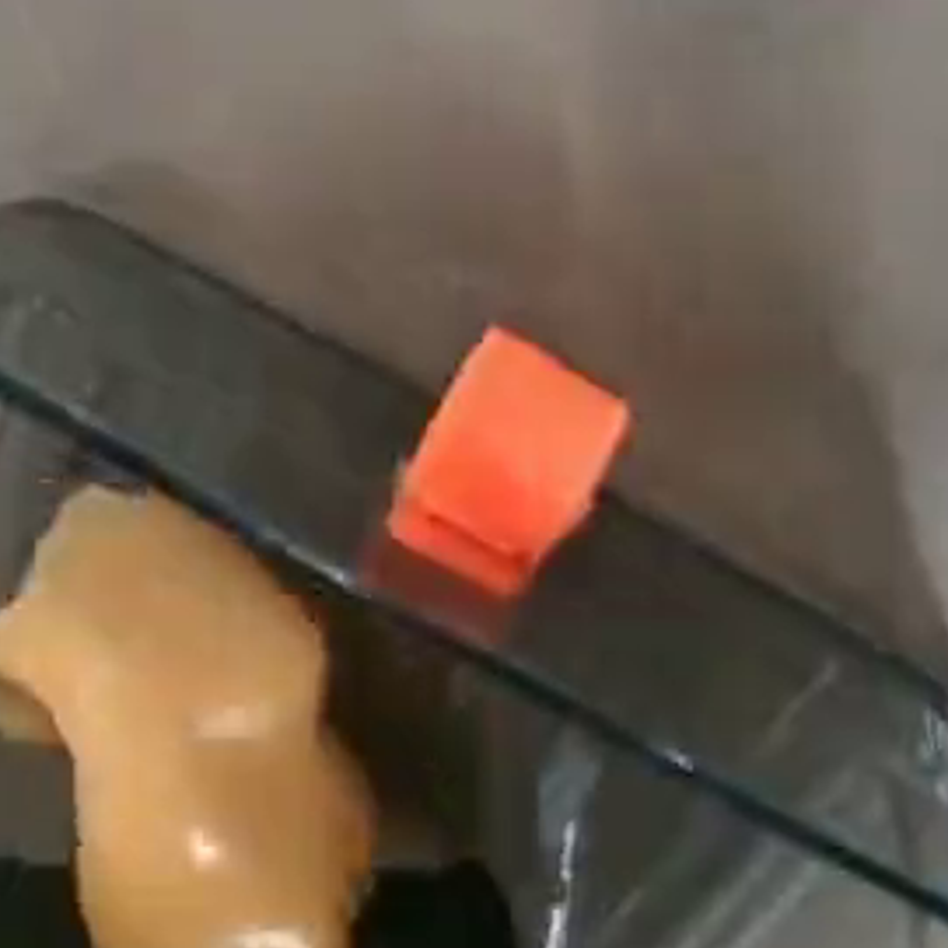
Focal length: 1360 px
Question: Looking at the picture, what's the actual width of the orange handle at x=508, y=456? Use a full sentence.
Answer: From the image, the width of the orange handle at x=508, y=456 is estimated at 0.016 meters.

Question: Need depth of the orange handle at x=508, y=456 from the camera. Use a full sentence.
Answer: The scene depth at the orange handle at x=508, y=456 is 0.114 meters.

